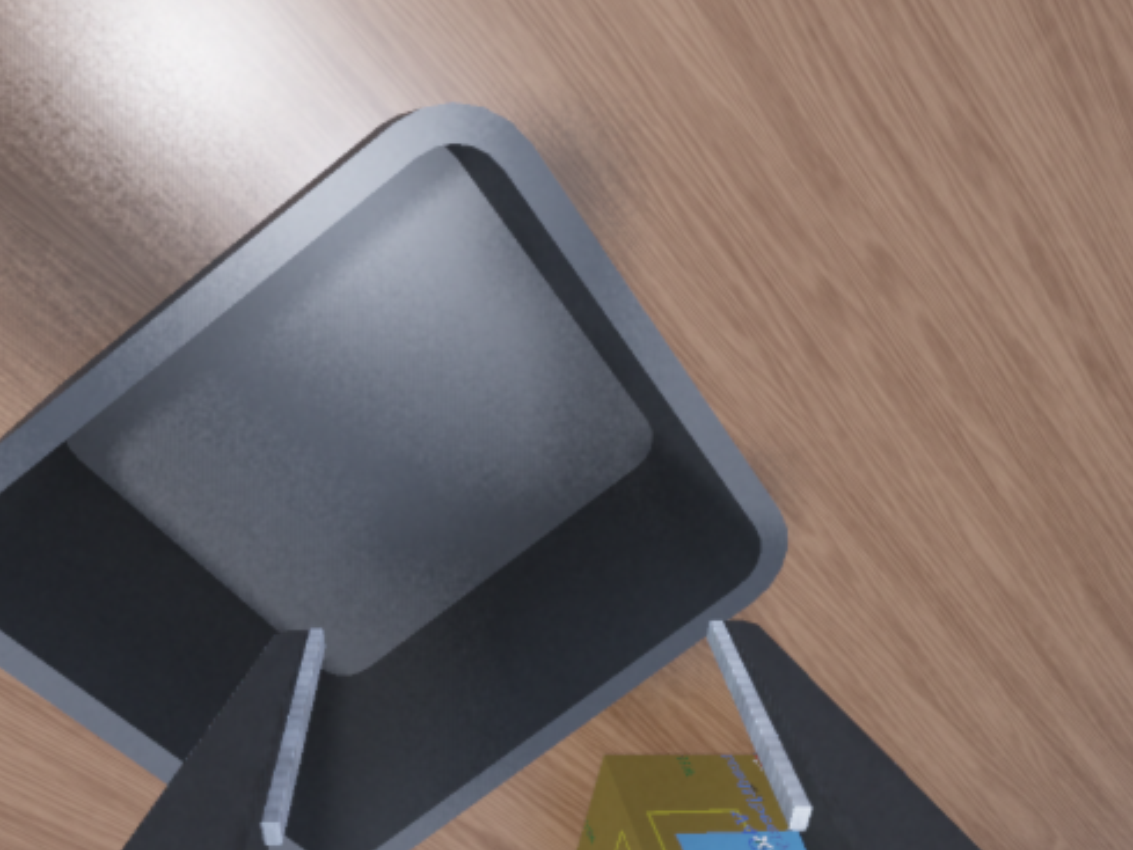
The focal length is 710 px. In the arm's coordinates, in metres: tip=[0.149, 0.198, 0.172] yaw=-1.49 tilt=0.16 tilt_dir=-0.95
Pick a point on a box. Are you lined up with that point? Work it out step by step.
Box: at (689, 846)
Going straight down, the gripper lands at: (438, 395)
Offset right in the image ~ 0.088 m
Offset up in the image ~ -0.178 m
Image right, in the arm's axes = (cos(yaw), sin(yaw)) = (cos(-1.49), sin(-1.49)) = (0.081, -0.997)
Image up, in the arm's axes = (-sin(yaw), cos(yaw)) = (0.997, 0.081)
Move = offset right * image right + offset up * image up = 0.088 * (0.081, -0.997) + (-0.178) * (0.997, 0.081) = (-0.170, -0.102) m
Goal = tip + move = (0.149, 0.198) + (-0.170, -0.102) = (-0.021, 0.096) m
Length of the move = sqrt((-0.170)**2 + (-0.102)**2) = 0.198 m
Lined up (within 0.02 m)? 0.198 >= 0.02, so no
